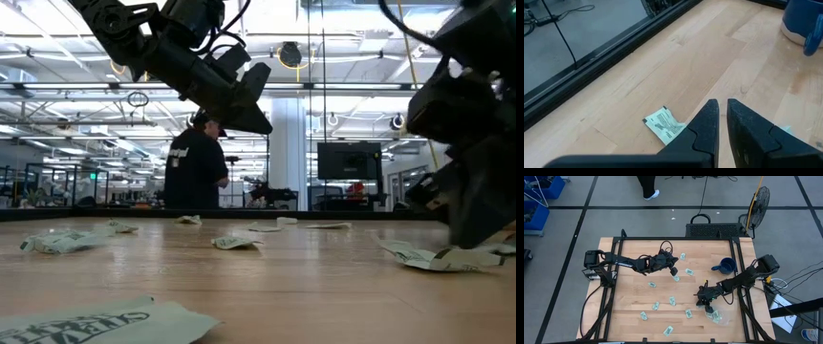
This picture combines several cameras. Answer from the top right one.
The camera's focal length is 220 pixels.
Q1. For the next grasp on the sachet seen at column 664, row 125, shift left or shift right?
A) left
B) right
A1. A)

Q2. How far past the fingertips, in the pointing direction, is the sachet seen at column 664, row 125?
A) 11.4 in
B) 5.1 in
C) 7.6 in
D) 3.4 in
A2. B)

